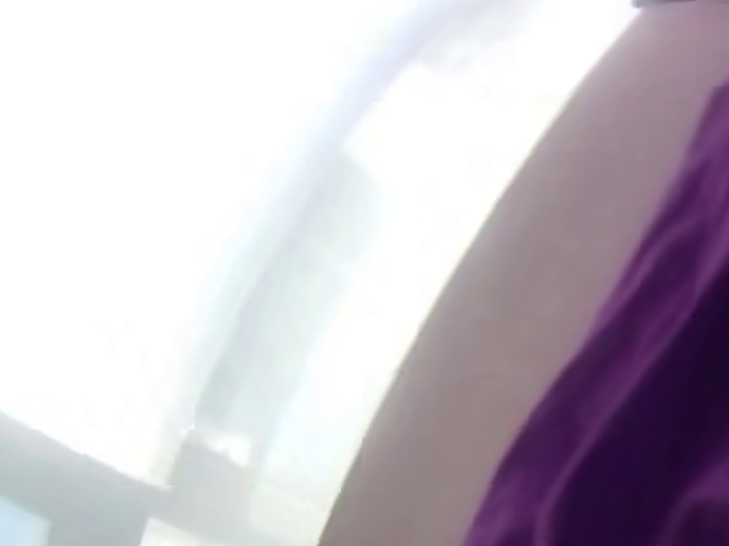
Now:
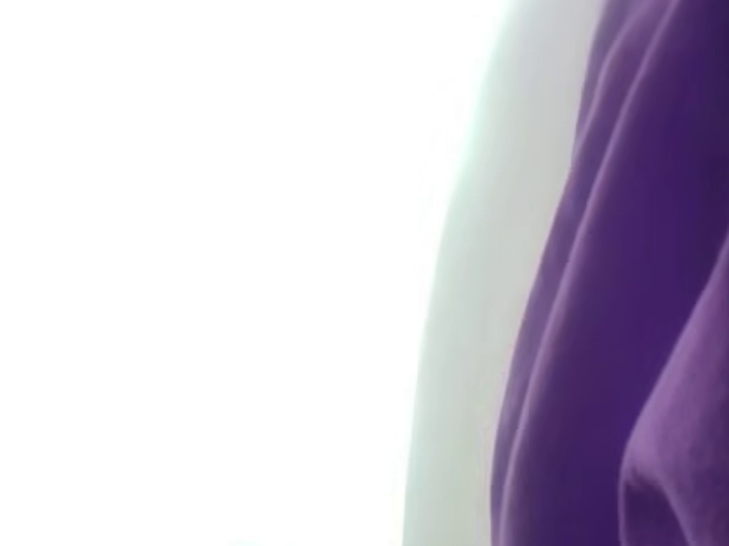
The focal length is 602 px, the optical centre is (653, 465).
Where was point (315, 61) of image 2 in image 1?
[474, 125]
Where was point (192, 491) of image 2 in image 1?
[248, 419]
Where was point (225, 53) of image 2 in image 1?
[412, 79]
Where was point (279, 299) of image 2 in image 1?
[377, 304]
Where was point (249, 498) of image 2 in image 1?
[291, 445]
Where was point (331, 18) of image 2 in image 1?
[498, 93]
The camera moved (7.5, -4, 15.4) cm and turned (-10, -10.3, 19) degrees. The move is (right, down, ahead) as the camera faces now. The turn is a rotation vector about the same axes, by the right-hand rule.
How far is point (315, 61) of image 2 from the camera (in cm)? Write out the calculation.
In image 1: (474, 125)
Lens distortion: too large to triangulate
Depth ≈ 38.6 cm
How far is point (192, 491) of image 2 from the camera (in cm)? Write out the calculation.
In image 1: (248, 419)
Lens distortion: too large to triangulate
Depth ≈ 39.4 cm
